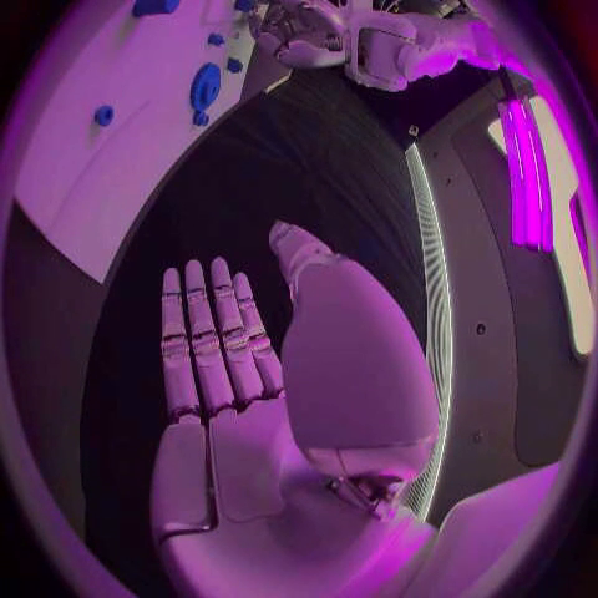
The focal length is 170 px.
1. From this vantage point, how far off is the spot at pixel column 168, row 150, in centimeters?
about 16.6 centimeters
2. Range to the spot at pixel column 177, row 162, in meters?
about 0.203 meters
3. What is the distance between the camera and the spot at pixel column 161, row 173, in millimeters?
about 178 millimeters
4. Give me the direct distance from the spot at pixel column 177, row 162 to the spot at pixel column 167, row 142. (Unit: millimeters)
about 52 millimeters
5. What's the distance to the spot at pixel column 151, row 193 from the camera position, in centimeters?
about 17.7 centimeters
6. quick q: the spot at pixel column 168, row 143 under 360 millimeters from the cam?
yes
